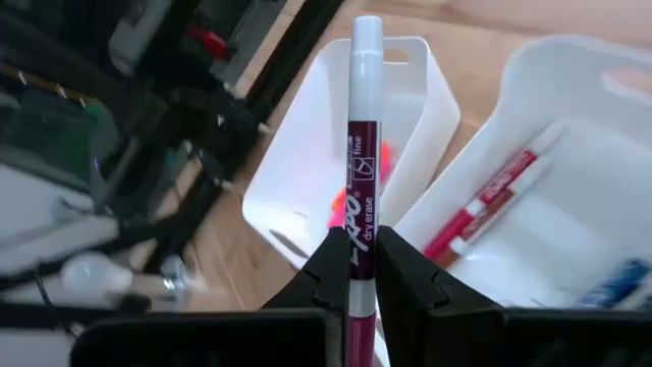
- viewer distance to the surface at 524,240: 22.2cm
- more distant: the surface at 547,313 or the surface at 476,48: the surface at 476,48
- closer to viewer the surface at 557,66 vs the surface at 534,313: the surface at 534,313
